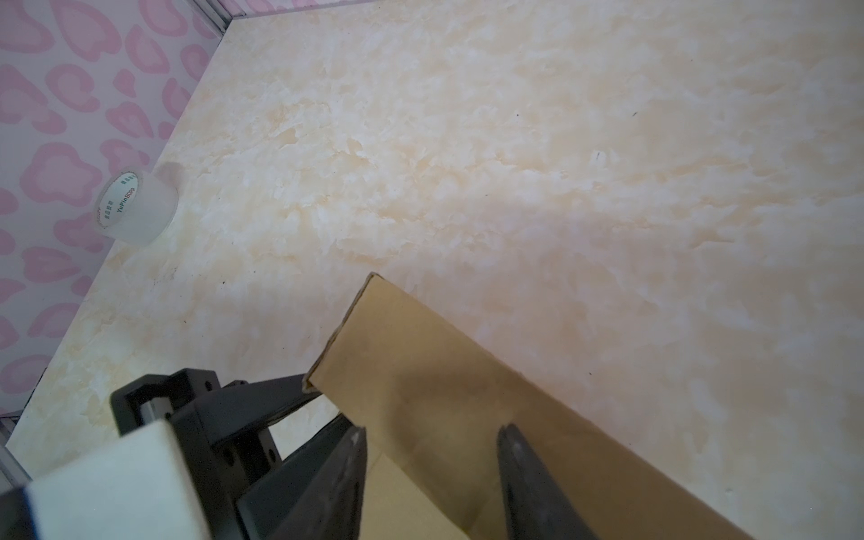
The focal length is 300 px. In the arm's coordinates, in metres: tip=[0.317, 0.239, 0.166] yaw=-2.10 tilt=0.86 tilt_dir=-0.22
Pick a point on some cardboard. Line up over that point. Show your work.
Cardboard: pixel (415, 383)
Spot straight below the gripper: (435, 439)
Gap right in the image ≈ -0.007 m
Gap up in the image ≈ 0.017 m
Image right, in the arm's axes = (cos(yaw), sin(yaw)) = (cos(-2.10), sin(-2.10)) = (-0.505, -0.863)
Image up, in the arm's axes = (-sin(yaw), cos(yaw)) = (0.863, -0.505)
Move = gap right × image right + gap up × image up = -0.007 × (-0.505, -0.863) + 0.017 × (0.863, -0.505) = (0.018, -0.003) m
Target = tip + move = (0.317, 0.239) + (0.018, -0.003) = (0.335, 0.236) m
Length of the move = √(0.018² + (-0.003)²) = 0.018 m
Lined up before moving (within 0.02 m)? 0.018 < 0.02, so yes
